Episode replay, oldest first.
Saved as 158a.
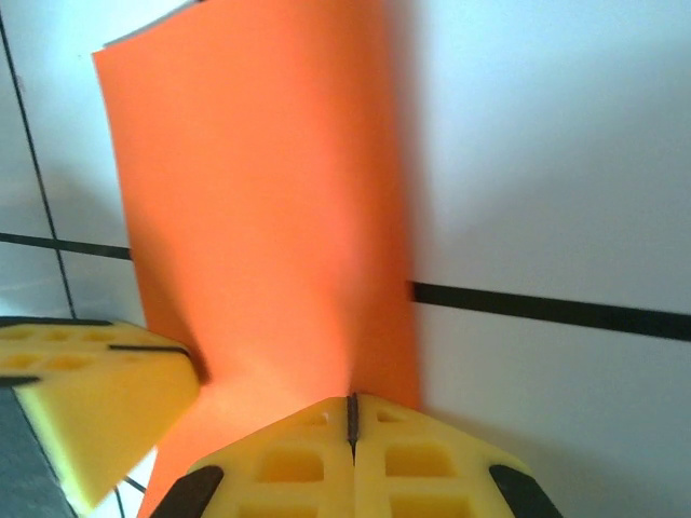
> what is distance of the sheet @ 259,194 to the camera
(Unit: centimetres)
approx. 9.3cm
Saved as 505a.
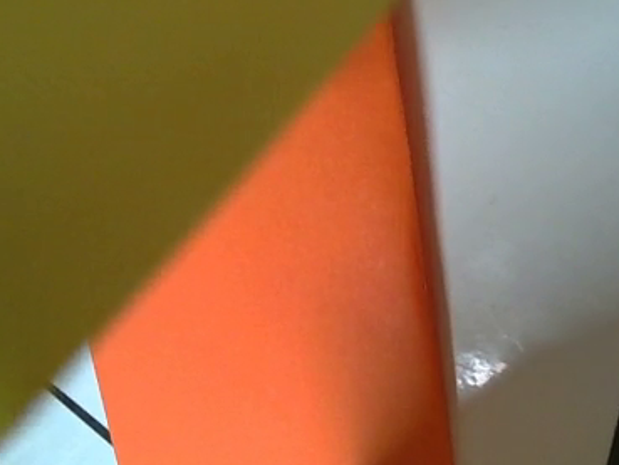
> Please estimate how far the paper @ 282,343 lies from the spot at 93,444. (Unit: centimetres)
approx. 9.0cm
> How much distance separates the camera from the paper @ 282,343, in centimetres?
approx. 9.5cm
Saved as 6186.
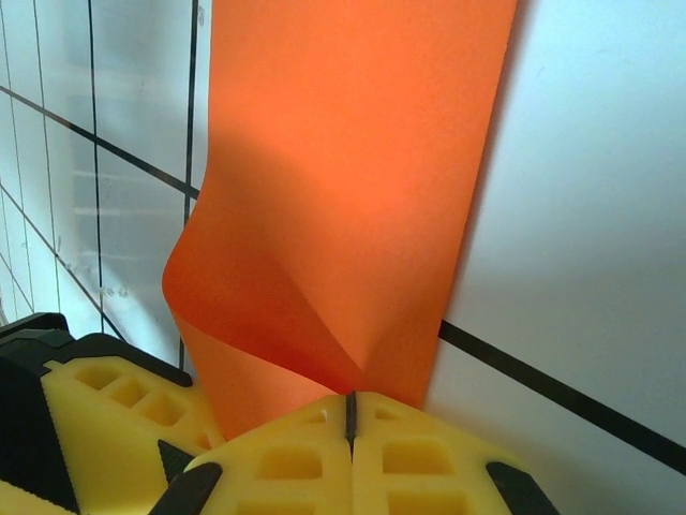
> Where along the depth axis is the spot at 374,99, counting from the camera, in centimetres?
approx. 8.4cm
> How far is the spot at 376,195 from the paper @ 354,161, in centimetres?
approx. 0.9cm
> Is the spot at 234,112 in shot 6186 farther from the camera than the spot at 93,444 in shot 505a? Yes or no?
no
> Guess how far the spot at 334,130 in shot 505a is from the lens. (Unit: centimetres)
approx. 8.0cm
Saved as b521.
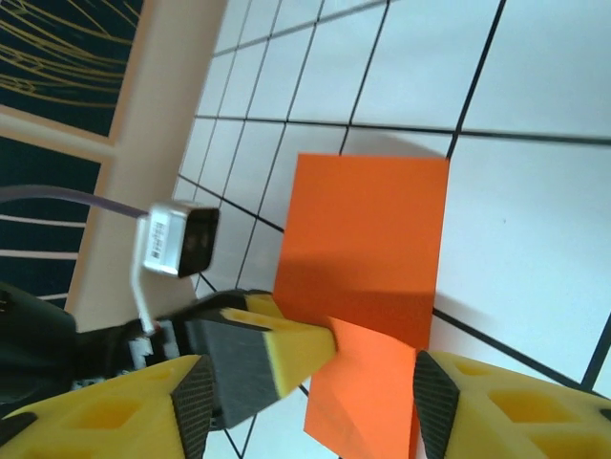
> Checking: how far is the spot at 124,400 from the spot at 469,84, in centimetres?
approx. 22.8cm
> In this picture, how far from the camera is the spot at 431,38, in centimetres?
approx. 24.5cm
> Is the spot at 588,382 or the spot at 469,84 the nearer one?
the spot at 588,382
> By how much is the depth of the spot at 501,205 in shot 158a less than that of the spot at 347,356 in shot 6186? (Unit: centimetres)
3.4cm
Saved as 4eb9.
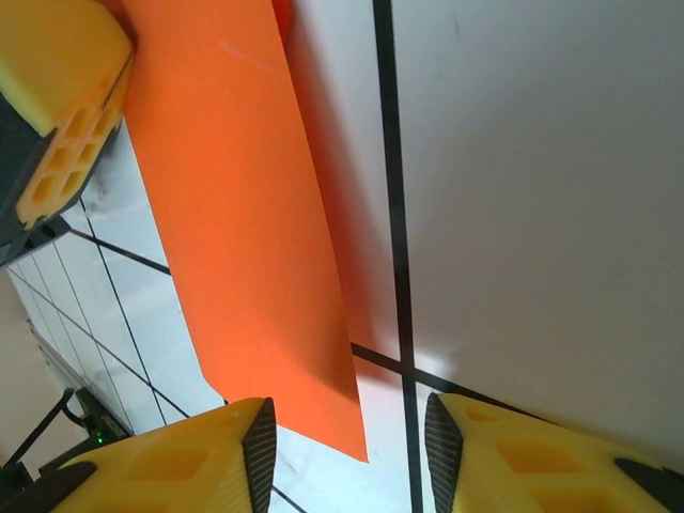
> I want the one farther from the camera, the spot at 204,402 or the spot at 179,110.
the spot at 204,402
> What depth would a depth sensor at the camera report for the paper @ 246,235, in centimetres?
approx. 12.1cm
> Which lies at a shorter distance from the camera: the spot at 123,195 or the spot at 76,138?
the spot at 76,138
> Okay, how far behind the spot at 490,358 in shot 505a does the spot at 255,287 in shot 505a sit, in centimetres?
approx. 2.6cm
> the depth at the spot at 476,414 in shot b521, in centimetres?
approx. 6.2cm
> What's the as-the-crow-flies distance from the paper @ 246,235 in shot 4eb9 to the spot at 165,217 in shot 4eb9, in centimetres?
approx. 4.8cm
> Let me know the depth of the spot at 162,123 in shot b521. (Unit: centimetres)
approx. 63.5cm
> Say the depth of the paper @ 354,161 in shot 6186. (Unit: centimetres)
approx. 9.0cm
